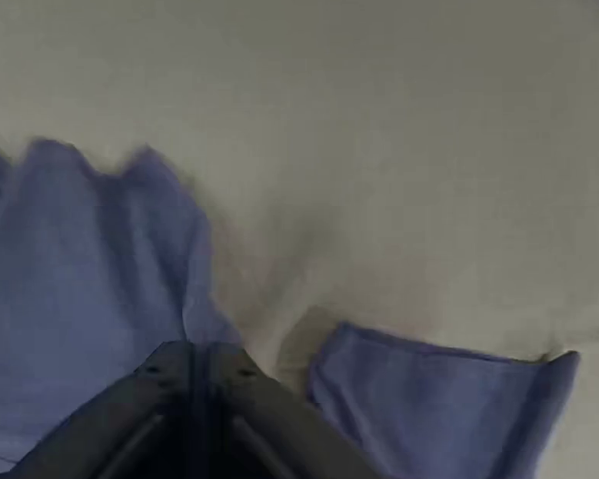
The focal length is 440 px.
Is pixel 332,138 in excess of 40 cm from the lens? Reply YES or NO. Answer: NO
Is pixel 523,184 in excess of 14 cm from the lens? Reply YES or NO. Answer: YES
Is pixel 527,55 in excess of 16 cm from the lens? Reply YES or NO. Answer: YES
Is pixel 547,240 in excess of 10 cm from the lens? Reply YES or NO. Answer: YES
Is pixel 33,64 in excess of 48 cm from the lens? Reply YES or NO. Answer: NO
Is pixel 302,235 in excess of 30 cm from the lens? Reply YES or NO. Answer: NO
